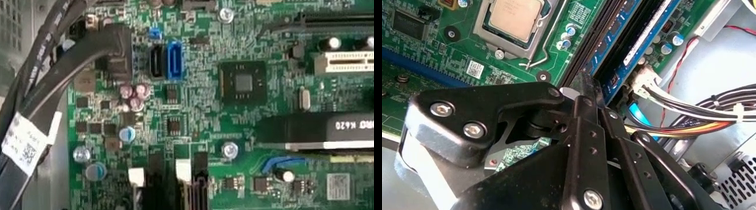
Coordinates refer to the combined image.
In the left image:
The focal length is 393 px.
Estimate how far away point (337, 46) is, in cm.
17.9
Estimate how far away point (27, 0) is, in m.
0.196
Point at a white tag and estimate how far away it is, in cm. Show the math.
Pixel: (29, 139)
Edges: (13, 161), (34, 125)
Size in pixels = √((34 - 13)² + (161 - 125)²) = 42 px
Actual size ≈ 1.3 cm
Depth = focal length · actual size / size in pixels = 393 · 1.3 / 42 = 12.2 cm
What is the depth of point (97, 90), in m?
0.188
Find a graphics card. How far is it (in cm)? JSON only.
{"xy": [370, 129], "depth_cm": 11.9}
